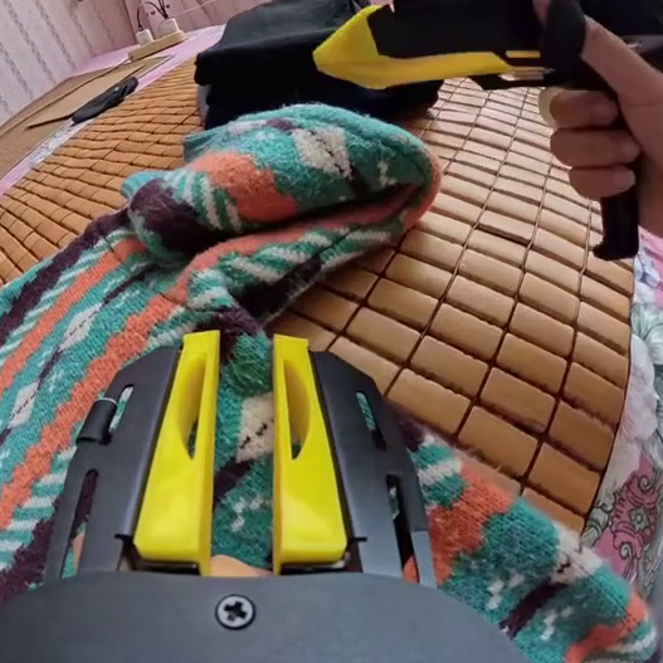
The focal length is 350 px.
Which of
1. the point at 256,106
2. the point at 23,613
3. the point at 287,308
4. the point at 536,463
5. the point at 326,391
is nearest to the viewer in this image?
the point at 23,613

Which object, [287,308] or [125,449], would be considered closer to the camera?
[125,449]

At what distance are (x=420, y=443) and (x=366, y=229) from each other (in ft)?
0.439

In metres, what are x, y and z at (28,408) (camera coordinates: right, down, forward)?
(-0.207, 0.055, 0.181)

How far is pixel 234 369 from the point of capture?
170mm

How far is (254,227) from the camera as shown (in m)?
0.209

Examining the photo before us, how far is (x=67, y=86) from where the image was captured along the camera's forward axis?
957mm

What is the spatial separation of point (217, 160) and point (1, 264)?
35.9 cm

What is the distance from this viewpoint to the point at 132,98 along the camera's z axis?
584 millimetres

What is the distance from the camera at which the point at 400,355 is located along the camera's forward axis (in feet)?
0.656

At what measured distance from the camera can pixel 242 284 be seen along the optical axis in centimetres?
18.7

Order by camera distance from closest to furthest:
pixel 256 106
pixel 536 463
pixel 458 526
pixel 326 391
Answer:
pixel 326 391
pixel 458 526
pixel 536 463
pixel 256 106

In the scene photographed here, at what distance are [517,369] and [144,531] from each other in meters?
0.194

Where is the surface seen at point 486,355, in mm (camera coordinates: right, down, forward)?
(88, 13, 195)

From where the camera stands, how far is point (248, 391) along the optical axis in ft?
0.554

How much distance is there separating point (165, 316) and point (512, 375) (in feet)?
0.655

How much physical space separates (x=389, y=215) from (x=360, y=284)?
1.92 inches

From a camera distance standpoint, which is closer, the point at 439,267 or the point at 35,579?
the point at 35,579

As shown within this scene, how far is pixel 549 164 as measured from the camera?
11.29 inches

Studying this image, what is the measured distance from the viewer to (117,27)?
1.244m

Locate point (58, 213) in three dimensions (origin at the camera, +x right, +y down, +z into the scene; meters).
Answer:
(-0.343, -0.158, 0.349)

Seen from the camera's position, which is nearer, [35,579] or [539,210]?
[35,579]

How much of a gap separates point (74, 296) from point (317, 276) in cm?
19.4
